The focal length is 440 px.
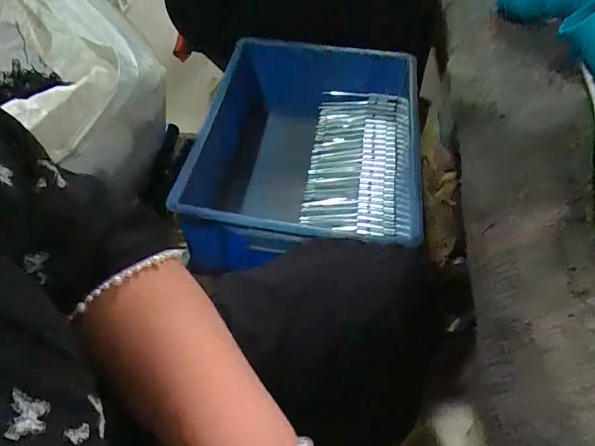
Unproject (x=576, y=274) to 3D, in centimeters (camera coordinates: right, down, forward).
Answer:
(16.1, 3.0, 25.3)

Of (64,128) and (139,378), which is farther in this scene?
(64,128)

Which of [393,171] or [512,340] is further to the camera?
[393,171]

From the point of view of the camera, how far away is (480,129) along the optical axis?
304 mm

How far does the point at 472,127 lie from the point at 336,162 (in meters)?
0.38

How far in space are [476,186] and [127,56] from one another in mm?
388

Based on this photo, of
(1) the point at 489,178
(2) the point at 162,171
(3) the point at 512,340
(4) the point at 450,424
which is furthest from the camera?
(2) the point at 162,171

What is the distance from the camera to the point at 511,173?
0.29 meters

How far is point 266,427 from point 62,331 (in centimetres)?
13.2

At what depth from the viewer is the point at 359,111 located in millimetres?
728

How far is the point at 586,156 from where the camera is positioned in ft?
0.91

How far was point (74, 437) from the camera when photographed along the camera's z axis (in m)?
0.18

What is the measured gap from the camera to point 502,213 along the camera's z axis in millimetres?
281

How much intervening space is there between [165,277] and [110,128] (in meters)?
0.32

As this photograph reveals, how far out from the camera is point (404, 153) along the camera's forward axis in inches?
25.83

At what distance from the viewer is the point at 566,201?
0.28 meters

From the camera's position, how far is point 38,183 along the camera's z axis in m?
0.24

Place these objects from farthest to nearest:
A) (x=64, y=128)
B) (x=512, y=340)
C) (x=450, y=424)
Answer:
(x=450, y=424), (x=64, y=128), (x=512, y=340)

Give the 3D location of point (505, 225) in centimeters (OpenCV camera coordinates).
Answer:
(13.1, 0.1, 27.6)

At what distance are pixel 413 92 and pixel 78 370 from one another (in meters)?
0.54

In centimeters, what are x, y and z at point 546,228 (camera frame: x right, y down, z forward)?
(15.4, 0.3, 27.0)

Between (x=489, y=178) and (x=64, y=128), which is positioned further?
(x=64, y=128)

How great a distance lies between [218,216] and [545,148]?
0.33 m
